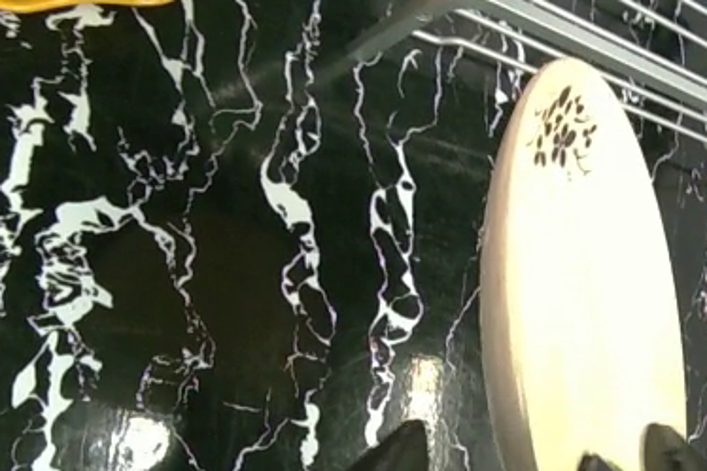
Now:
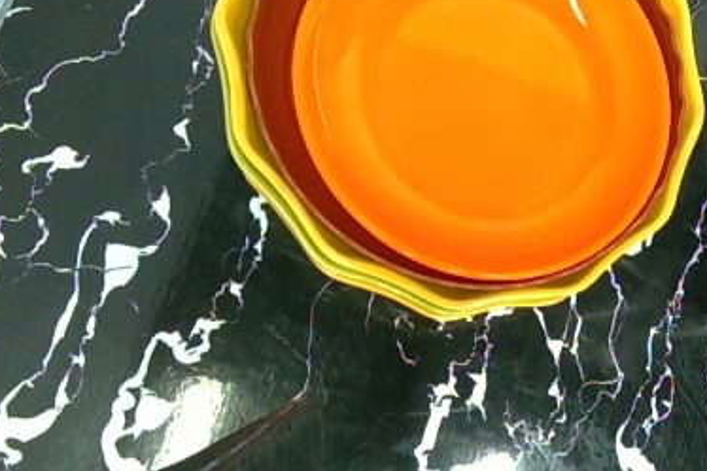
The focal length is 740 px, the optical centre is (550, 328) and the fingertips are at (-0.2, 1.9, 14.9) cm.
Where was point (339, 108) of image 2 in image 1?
out of view
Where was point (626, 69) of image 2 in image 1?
out of view
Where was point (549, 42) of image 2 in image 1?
out of view
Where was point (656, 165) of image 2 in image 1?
out of view
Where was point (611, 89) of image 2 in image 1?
out of view
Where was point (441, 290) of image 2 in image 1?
out of view
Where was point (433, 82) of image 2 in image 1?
out of view
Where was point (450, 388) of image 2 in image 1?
[39, 111]
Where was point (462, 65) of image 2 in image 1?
out of view
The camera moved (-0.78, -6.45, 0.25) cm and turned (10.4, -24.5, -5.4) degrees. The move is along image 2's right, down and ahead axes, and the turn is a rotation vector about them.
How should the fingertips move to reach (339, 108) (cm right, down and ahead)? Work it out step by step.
Same point in image 1: out of view, so can't triangulate
Estimated depth ~ 27.3 cm
Right of the camera = (x - centre x) * depth / focal length = (339 - 550) * 27.3 / 740 = -7.8 cm
Down from the camera = (y - centre y) * depth / focal length = (108 - 328) * 27.3 / 740 = -8.1 cm
From the fingertips = (right, down, depth) - fingertips = (-7.8, -8.1, 27.3) - (-0.2, 1.9, 14.9) = (-7.6, -10.0, 12.4) cm
Between the fingers? no
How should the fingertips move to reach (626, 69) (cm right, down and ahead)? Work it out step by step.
Same point in image 1: out of view, so can't triangulate
Estimated depth ~ 30.9 cm
Right of the camera = (x - centre x) * depth / focal length = (626 - 550) * 30.9 / 740 = 3.2 cm
Down from the camera = (y - centre y) * depth / focal length = (69 - 328) * 30.9 / 740 = -10.8 cm
From the fingertips = (right, down, depth) - fingertips = (3.2, -10.8, 30.9) - (-0.2, 1.9, 14.9) = (3.4, -12.7, 16.0) cm
Between the fingers? no
